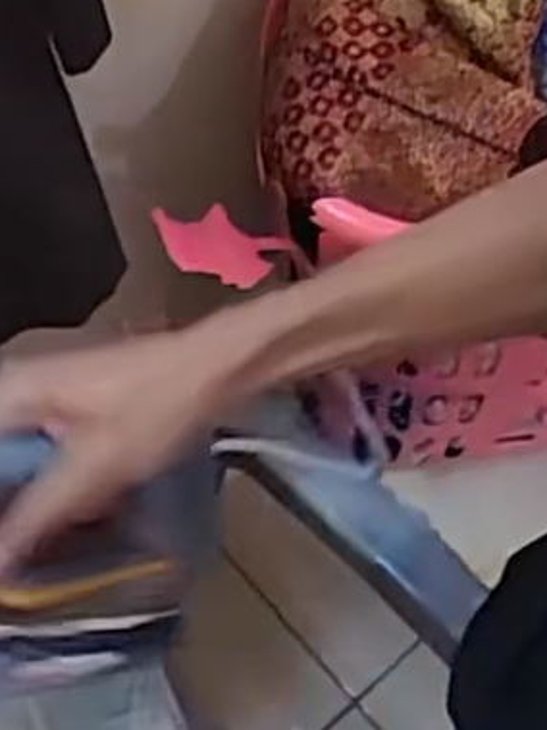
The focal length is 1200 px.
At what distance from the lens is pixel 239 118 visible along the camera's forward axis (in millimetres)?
964

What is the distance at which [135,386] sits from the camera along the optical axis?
20.60 inches

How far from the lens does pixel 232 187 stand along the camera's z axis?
1.012 m

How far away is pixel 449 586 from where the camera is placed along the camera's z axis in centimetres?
108.2

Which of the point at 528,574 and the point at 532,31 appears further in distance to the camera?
the point at 532,31

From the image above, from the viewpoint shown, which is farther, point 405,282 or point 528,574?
point 528,574

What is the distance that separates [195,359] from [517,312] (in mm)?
142

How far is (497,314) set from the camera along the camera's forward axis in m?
0.522

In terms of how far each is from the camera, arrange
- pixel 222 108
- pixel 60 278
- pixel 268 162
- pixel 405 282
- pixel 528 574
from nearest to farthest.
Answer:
1. pixel 405 282
2. pixel 528 574
3. pixel 60 278
4. pixel 268 162
5. pixel 222 108

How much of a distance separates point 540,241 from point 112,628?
0.280 m

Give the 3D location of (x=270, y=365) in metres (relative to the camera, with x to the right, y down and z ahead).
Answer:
(-0.001, -0.001, 0.529)

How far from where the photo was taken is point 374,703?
151.2 centimetres

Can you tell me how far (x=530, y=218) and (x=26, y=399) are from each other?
0.230m

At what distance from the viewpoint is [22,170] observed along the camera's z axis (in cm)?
69.4

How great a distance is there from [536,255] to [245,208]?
1.803 ft

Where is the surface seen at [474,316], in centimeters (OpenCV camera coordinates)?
(8.8, -2.1, 52.4)

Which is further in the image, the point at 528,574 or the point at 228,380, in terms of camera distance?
the point at 528,574

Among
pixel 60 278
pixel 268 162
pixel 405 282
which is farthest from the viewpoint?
pixel 268 162

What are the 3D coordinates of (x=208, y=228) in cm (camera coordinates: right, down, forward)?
(-4.5, -9.6, 83.9)

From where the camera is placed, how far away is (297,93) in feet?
2.804

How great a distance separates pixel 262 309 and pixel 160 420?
0.065m

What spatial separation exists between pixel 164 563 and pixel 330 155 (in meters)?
0.353

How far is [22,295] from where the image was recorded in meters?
0.717
